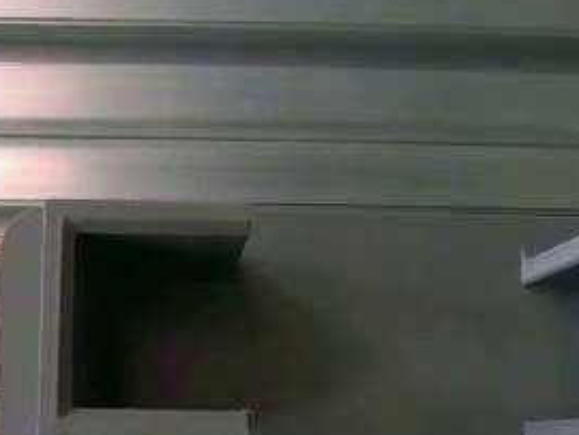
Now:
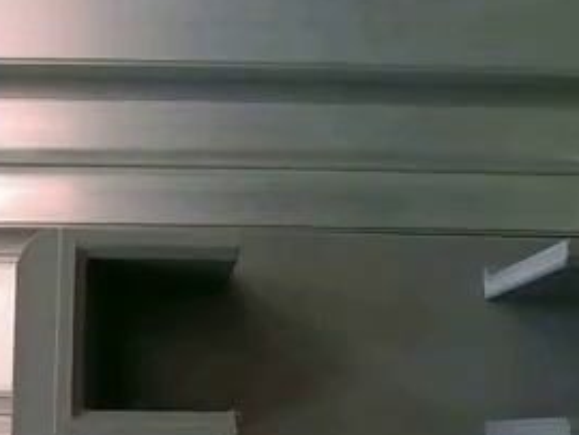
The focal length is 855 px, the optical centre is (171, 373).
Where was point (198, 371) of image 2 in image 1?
[203, 366]
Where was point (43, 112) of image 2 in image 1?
[31, 78]
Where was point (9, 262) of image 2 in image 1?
out of view
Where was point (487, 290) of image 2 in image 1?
[525, 275]
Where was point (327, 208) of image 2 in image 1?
[346, 185]
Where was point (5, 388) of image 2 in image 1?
out of view
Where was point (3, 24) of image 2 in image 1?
out of view
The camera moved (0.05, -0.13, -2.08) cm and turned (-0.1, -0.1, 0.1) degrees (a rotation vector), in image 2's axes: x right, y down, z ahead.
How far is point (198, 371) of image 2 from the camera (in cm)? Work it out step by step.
Same point in image 1: (203, 366)
Lens distortion: small
With the camera's turn undone = (203, 366) rotated by (0.1, 0.1, -0.1) degrees = (204, 364)
Parallax in y = 364 - 371 = -7 px, too small to triangulate
Estimated depth: about 19.3 cm
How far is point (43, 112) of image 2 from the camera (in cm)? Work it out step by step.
Same point in image 1: (31, 78)
Lens distortion: small
With the camera's turn undone = (31, 78) rotated by (0.1, 0.1, -0.1) degrees = (32, 77)
Parallax in y = 77 - 112 = -35 px
Pixels from centre = 77 - 373 = -296 px
Depth = (focal length * move down - pixels from centre * move ahead) / parallax = (855 * (-0.13) - (-296) * (-2.08)) / (-35) = (-111.15 - 615.68) / (-35) = -726.83 / (-35) = 20.8 cm
